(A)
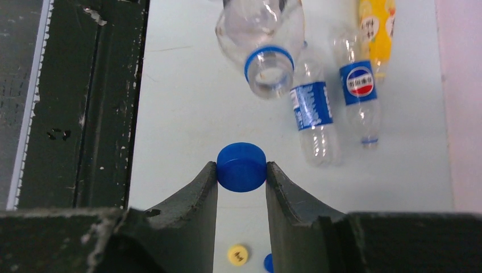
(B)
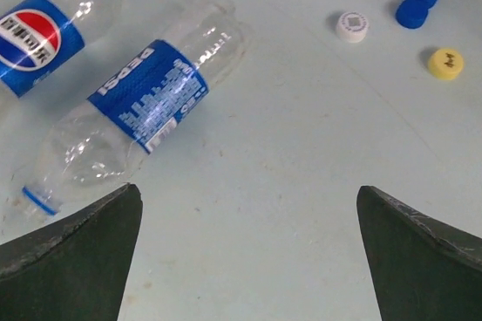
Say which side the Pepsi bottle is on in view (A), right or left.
Right.
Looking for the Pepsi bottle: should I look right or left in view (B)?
Left.
